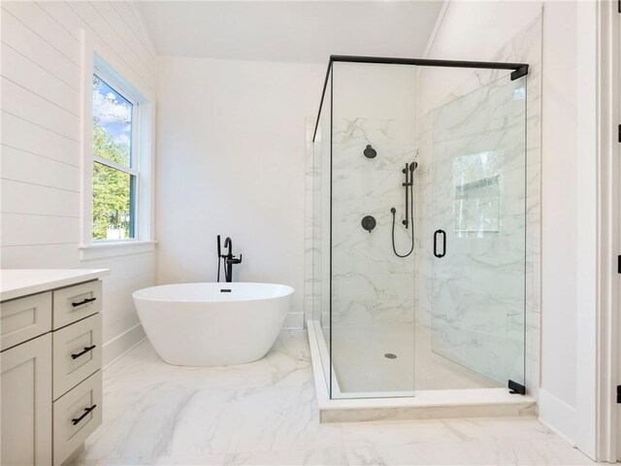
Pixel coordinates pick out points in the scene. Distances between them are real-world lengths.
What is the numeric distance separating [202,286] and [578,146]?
2.94m

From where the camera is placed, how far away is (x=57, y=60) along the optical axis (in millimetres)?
1861

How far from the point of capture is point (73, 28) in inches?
78.2

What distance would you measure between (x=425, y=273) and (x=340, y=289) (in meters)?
1.07

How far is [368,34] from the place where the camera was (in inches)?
119

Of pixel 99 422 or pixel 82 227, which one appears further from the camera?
pixel 82 227

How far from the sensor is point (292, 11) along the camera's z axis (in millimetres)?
2848

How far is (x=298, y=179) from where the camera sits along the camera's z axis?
325cm

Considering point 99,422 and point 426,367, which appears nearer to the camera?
point 99,422

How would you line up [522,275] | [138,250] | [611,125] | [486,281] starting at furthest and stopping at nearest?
[138,250]
[486,281]
[522,275]
[611,125]

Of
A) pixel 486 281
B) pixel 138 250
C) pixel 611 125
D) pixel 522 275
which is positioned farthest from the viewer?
pixel 138 250

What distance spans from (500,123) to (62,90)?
112 inches

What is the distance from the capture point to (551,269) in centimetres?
162

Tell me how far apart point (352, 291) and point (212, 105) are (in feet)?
7.95

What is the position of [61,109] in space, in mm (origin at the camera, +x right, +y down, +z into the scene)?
(-1562, -777, 1901)

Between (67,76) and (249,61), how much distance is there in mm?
1757

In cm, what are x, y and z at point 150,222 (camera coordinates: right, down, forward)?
(-161, -10, 306)

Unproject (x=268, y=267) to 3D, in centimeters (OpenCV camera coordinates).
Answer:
(-45, 37, 324)

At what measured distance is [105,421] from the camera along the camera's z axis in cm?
160

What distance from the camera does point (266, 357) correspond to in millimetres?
2467

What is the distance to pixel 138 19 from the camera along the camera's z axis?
2.77 meters

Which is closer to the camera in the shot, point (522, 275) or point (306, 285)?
point (522, 275)

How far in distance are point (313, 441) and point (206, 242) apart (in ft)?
7.39
